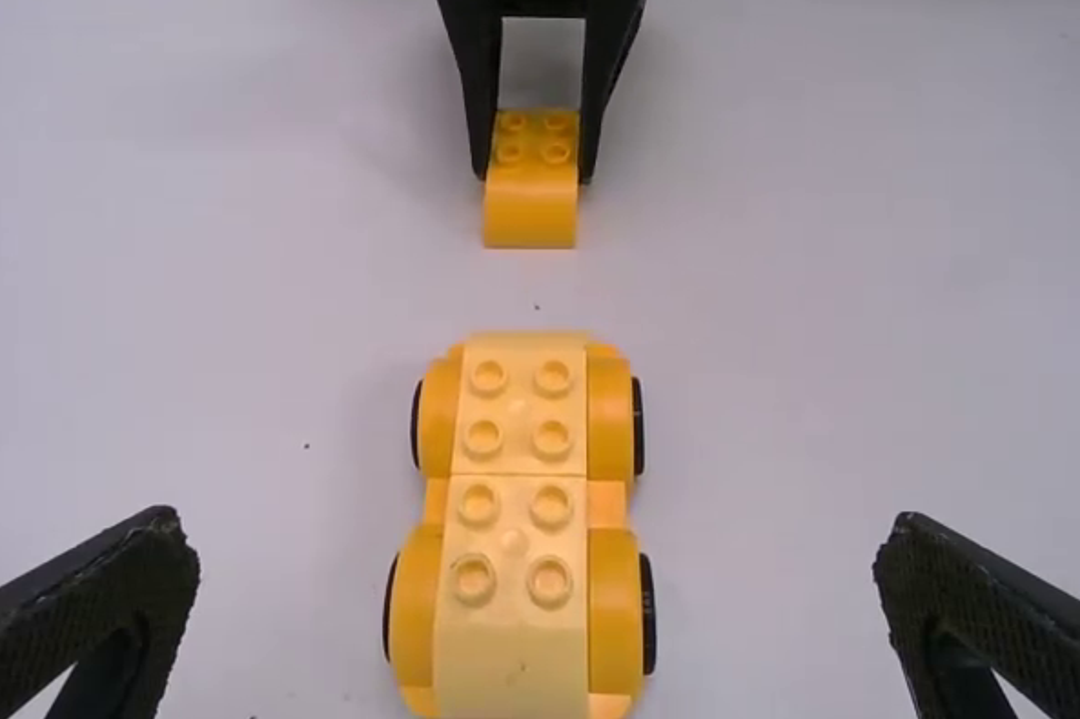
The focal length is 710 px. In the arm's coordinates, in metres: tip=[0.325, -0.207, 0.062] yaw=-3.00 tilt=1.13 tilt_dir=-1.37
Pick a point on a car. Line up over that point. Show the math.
Car: pixel (518, 525)
Spot straight below the gripper: (573, 648)
Offset right in the picture ≈ -0.011 m
Offset up in the picture ≈ 0.024 m
Picture right, in the arm's axes = (cos(yaw), sin(yaw)) = (cos(-3.00), sin(-3.00)) = (-0.990, -0.141)
Picture up, in the arm's axes = (-sin(yaw), cos(yaw)) = (0.141, -0.990)
Move = offset right · picture right + offset up · picture up = -0.011 · (-0.990, -0.141) + 0.024 · (0.141, -0.990) = (0.014, -0.022) m
Target = tip + move = (0.325, -0.207) + (0.014, -0.022) = (0.339, -0.229) m
Length of the move = √(0.014² + (-0.022)²) = 0.026 m
Lined up already (within 0.02 m)? 0.026 ≥ 0.02, so no
